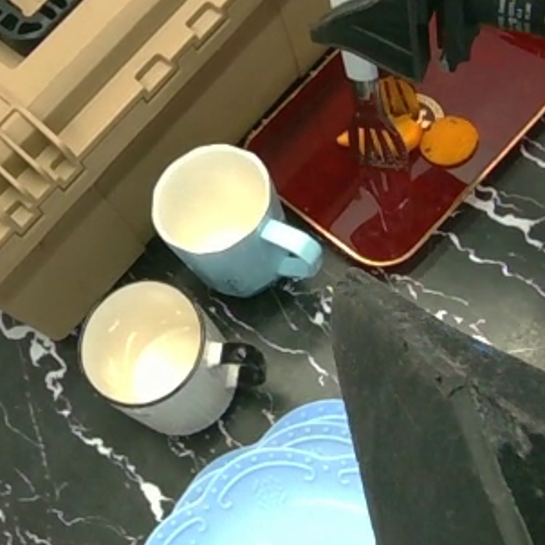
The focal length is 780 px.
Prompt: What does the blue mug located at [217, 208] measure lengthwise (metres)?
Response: Around 0.111 metres long.

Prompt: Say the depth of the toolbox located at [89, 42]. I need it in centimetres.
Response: Somewhere near 48.5 centimetres.

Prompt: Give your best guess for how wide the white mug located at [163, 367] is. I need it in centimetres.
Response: I'd estimate 7.8 centimetres.

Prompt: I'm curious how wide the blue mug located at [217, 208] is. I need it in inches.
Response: 2.9 inches, roughly.

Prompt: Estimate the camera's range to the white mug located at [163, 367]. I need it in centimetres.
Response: Somewhere near 50.3 centimetres.

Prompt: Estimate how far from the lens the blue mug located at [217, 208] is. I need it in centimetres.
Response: It's about 52.6 centimetres away.

